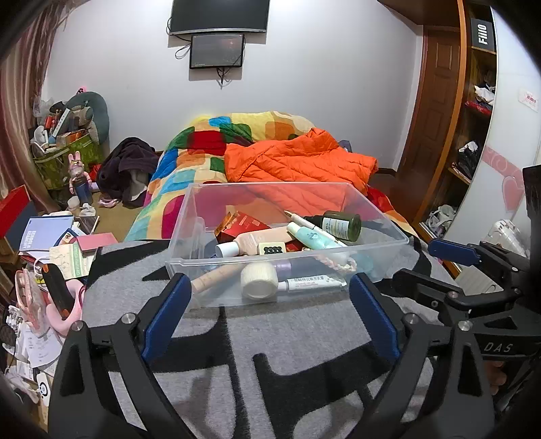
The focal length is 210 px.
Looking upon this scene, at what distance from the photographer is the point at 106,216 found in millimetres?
689

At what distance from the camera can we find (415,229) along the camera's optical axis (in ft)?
4.42

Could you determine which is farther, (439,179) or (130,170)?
(439,179)

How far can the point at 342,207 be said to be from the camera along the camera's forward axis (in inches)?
13.75

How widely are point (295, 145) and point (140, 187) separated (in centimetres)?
67.6

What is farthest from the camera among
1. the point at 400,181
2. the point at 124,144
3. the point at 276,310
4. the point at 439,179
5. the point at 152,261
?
the point at 400,181

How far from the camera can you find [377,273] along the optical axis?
0.23 meters

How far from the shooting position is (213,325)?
0.597ft

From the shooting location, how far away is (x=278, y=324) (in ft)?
0.62

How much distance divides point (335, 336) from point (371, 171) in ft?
1.77

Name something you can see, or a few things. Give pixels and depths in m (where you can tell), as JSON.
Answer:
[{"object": "green bottle", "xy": [342, 225], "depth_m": 0.277}, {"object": "pen", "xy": [306, 222]}, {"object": "grey blanket", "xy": [270, 337], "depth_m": 0.176}, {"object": "clear bin", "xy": [388, 241]}]

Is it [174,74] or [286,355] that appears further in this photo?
[174,74]

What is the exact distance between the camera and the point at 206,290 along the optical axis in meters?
0.18

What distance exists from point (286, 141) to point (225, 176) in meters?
0.23

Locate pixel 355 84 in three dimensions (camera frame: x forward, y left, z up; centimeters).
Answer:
(153.9, -79.8, 125.1)

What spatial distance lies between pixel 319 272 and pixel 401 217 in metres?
0.58

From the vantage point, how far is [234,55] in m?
1.17

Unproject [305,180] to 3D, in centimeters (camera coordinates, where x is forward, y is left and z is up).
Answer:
(56.1, -9.6, 10.4)
